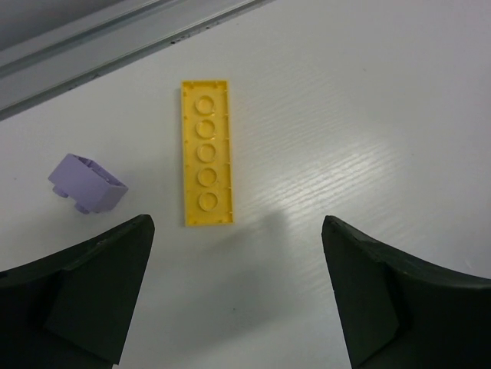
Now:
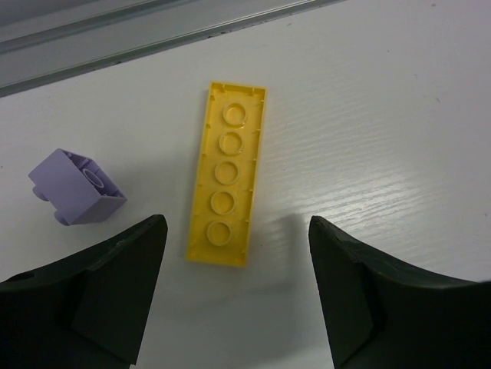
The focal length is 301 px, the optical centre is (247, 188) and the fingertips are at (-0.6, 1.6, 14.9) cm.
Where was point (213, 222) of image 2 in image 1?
[202, 194]
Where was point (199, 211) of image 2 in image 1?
[190, 185]
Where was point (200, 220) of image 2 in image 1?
[191, 193]
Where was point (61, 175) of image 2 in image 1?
[76, 174]
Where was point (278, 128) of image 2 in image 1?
[242, 111]
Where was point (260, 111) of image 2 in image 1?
[225, 99]
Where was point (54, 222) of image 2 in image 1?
[76, 212]
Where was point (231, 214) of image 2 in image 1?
[215, 185]
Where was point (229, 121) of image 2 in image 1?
[202, 111]
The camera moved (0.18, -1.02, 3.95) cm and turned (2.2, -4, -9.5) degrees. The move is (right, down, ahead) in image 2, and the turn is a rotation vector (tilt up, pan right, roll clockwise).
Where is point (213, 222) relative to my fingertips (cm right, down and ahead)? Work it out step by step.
Match in image 1: (202, 194)
Lens distortion: small
Corrected for the turn = (202, 194) rotated by (-2.2, 4, 9.5) degrees = (222, 200)
Parallax in y = 200 - 222 = -22 px
Pixels from centre = 200 - 188 = 12 px
Depth = (focal length * move down - pixels from centre * move ahead) / parallax = (301 * (-1.02) - 12 * 3.95) / (-22) = (-307.02 - 47.4) / (-22) = -354.42 / (-22) = 16.1 cm
Right of the camera = (x - centre x) * depth / focal length = (213 - 247) * 16.1 / 301 = -1.8 cm
Down from the camera = (y - centre y) * depth / focal length = (222 - 188) * 16.1 / 301 = 1.8 cm
Offset = (right, down, depth) - fingertips = (-1.8, 1.8, 16.1) - (-0.6, 1.6, 14.9) = (-1.2, 0.2, 1.2) cm
Between the fingers? maybe
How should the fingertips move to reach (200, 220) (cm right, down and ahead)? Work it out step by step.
Match in image 1: (191, 193)
Lens distortion: small
Corrected for the turn = (191, 193) rotated by (-2.2, 4, 9.5) degrees = (211, 197)
Parallax in y = 197 - 220 = -23 px
Pixels from centre = 197 - 188 = 9 px
Depth = (focal length * move down - pixels from centre * move ahead) / parallax = (301 * (-1.02) - 9 * 3.95) / (-23) = (-307.02 - 35.55) / (-23) = -342.57 / (-23) = 14.9 cm
Right of the camera = (x - centre x) * depth / focal length = (200 - 247) * 14.9 / 301 = -2.3 cm
Down from the camera = (y - centre y) * depth / focal length = (220 - 188) * 14.9 / 301 = 1.6 cm
Offset = (right, down, depth) - fingertips = (-2.3, 1.6, 14.9) - (-0.6, 1.6, 14.9) = (-1.7, 0.0, 0.0) cm
Between the fingers? yes
